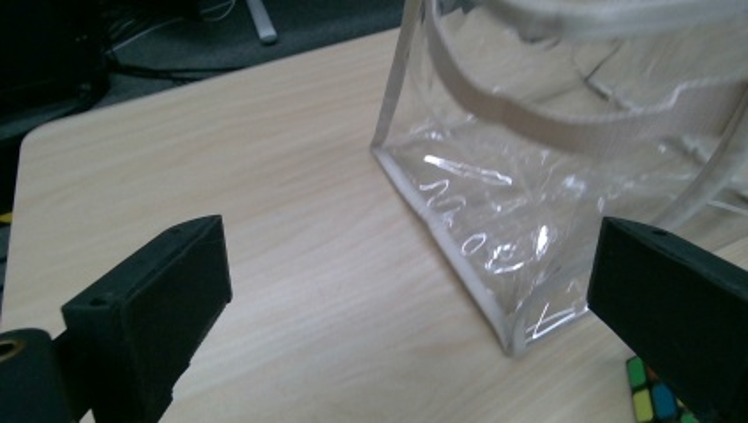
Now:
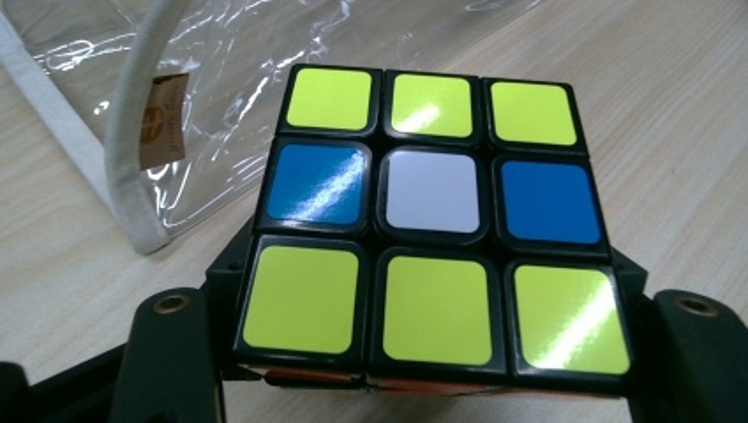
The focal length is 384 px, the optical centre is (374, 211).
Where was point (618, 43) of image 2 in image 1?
out of view
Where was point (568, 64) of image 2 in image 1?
out of view
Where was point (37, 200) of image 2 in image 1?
[444, 305]
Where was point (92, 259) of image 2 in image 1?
[480, 351]
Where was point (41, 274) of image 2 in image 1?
[454, 352]
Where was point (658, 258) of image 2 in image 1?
out of view
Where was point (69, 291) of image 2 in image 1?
[471, 367]
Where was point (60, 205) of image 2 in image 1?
[457, 312]
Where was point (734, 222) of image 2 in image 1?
out of view
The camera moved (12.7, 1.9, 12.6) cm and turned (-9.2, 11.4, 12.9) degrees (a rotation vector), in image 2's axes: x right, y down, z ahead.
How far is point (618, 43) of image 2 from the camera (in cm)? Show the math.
In image 1: out of view, so can't triangulate
Estimated depth: about 19.3 cm
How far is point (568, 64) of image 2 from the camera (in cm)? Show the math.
In image 1: out of view, so can't triangulate
Estimated depth: about 18.4 cm
